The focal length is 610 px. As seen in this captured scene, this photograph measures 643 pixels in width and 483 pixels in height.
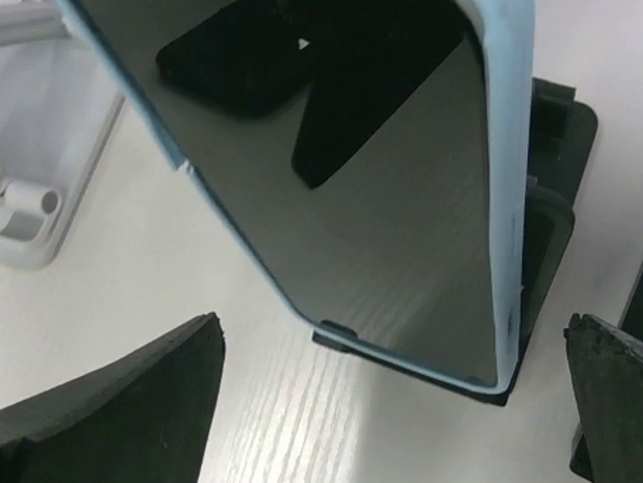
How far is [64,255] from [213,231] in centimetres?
6.5

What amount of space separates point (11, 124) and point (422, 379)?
0.208 m

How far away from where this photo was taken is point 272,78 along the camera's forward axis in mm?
94

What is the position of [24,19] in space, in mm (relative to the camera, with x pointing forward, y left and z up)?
(255, 114, 87)

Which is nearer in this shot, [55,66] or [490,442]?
[490,442]

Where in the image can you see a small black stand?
(543,200)

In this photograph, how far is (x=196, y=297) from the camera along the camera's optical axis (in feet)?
0.795

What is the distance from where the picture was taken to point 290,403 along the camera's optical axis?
0.221 metres

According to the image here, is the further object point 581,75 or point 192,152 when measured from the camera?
point 581,75

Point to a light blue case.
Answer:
(370, 158)

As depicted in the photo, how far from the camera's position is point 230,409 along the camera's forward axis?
226mm

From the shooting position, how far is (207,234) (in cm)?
24.9

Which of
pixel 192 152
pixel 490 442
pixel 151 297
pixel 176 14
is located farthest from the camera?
pixel 151 297

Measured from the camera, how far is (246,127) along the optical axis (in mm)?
108

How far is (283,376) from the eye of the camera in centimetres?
22.4

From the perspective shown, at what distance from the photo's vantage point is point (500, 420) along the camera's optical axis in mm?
199

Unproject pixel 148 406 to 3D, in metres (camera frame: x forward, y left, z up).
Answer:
(0.109, 0.029, -0.029)

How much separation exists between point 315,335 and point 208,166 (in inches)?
4.30

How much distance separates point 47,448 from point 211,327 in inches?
2.57
